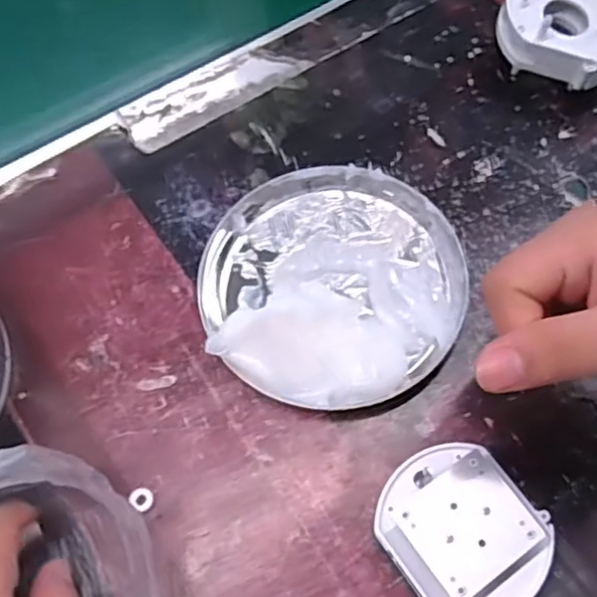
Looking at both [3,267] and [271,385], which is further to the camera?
[3,267]

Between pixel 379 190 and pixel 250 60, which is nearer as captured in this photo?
pixel 379 190

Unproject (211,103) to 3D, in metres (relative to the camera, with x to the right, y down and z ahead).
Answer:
(-0.048, -0.110, 0.394)

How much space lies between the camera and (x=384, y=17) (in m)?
0.412

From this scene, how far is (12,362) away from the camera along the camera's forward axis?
0.330m

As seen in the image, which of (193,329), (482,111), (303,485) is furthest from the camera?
(482,111)

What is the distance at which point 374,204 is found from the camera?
353mm

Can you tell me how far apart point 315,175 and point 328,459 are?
5.82 inches

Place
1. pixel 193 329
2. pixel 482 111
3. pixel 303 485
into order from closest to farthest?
pixel 303 485 < pixel 193 329 < pixel 482 111

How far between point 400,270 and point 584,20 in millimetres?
180

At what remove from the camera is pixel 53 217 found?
369 mm

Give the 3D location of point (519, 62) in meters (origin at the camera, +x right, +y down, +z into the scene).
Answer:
(0.123, -0.130, 0.364)

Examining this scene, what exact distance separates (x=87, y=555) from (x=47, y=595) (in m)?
0.032

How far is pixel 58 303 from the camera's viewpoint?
1.128 ft

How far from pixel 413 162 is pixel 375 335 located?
0.110 meters

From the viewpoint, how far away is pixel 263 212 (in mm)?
357

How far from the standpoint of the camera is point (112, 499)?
262mm

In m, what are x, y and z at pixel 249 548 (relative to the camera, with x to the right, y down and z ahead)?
(-0.021, 0.110, 0.285)

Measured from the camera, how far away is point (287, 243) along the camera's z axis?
34.8 cm

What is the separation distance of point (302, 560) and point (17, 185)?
0.829 ft

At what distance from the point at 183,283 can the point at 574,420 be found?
204 millimetres

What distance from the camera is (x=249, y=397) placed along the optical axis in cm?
31.4

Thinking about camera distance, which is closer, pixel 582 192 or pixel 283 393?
pixel 283 393
